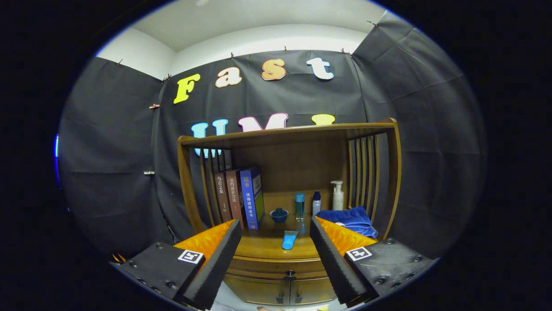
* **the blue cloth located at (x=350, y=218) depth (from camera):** 39 cm
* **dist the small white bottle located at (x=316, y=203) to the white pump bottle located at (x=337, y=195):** 9 cm
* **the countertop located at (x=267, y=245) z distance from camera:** 38 cm
